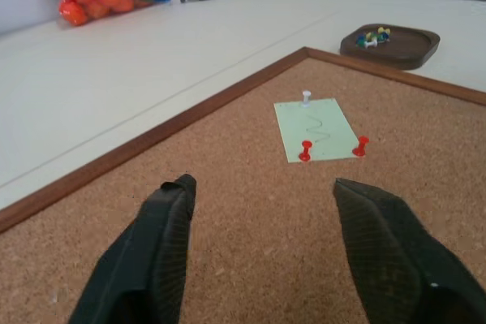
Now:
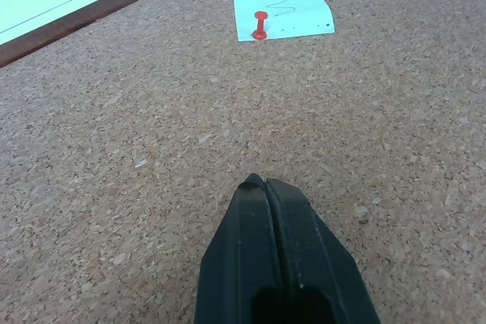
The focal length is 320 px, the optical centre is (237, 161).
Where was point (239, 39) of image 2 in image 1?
[288, 160]
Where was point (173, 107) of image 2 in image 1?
[240, 221]
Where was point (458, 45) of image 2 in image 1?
[470, 172]
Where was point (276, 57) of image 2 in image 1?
[319, 178]
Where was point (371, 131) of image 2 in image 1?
hidden
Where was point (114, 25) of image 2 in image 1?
[186, 141]
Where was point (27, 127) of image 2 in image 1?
hidden
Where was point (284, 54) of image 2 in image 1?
[326, 176]
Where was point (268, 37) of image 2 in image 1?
[311, 159]
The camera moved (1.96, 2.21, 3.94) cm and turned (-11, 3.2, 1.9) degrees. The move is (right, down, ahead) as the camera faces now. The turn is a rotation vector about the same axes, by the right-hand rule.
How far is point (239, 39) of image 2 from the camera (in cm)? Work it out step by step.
Match in image 1: (288, 160)
Lens distortion: small
With the camera's turn undone = (288, 160) rotated by (11, -3.2, -1.9) degrees = (269, 97)
Parallax in y = 97 - 39 = 58 px
Pixels from centre = 97 - 161 = -64 px
Depth = (focal length * move down - pixels from centre * move ahead) / parallax = (320 * 2.21 - (-64) * 3.94) / 58 = (707.2 - (-252.16)) / 58 = 959.36 / 58 = 16.5 cm
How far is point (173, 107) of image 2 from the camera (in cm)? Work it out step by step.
Match in image 1: (240, 221)
Lens distortion: small
With the camera's turn undone = (240, 221) rotated by (11, -3.2, -1.9) degrees = (223, 159)
Parallax in y = 159 - 107 = 52 px
Pixels from centre = 159 - 161 = -2 px
Depth = (focal length * move down - pixels from centre * move ahead) / parallax = (320 * 2.21 - (-2) * 3.94) / 52 = (707.2 - (-7.88)) / 52 = 715.08 / 52 = 13.8 cm
